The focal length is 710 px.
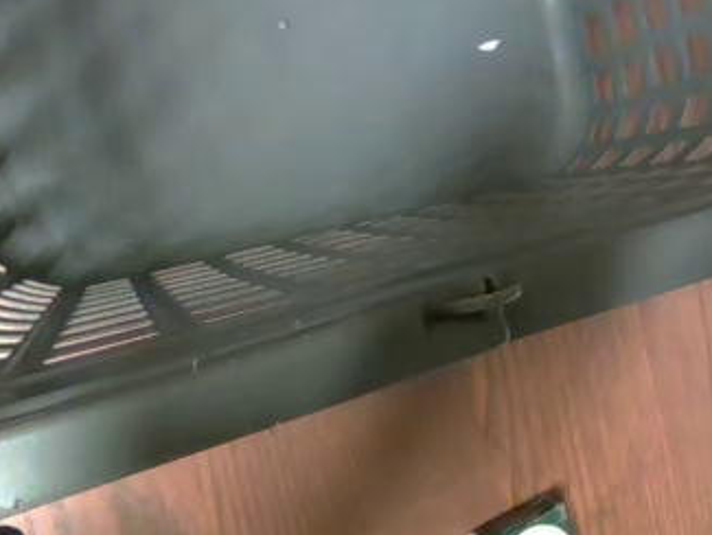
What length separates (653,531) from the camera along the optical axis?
0.51 meters

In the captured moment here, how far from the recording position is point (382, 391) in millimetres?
443

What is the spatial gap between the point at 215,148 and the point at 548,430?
289 millimetres

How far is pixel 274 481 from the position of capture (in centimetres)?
42.1

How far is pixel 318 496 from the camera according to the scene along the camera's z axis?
42.9 centimetres

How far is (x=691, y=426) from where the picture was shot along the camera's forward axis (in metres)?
0.53

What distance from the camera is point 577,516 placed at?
48.9cm

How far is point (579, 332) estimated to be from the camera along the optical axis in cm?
49.4

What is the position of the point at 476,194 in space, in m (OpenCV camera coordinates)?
(0.073, -0.044, 0.436)

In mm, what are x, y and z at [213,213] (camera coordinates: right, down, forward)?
(-76, -28, 388)

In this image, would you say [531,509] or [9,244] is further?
[531,509]

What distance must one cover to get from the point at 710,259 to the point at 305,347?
0.356 feet

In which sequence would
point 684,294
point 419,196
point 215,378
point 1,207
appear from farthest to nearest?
point 684,294, point 419,196, point 1,207, point 215,378

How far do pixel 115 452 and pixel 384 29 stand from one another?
0.34 meters

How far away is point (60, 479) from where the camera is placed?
0.437ft

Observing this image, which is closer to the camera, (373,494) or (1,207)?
(1,207)

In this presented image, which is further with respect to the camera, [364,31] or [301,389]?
[364,31]

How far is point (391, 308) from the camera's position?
155 millimetres

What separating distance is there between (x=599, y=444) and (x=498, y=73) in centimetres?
26.5

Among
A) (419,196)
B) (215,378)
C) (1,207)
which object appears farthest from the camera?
(419,196)

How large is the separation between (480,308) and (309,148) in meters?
0.26

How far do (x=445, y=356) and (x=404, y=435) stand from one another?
30.2 centimetres

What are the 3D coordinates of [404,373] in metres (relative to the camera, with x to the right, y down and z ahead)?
(0.011, 0.024, 0.157)
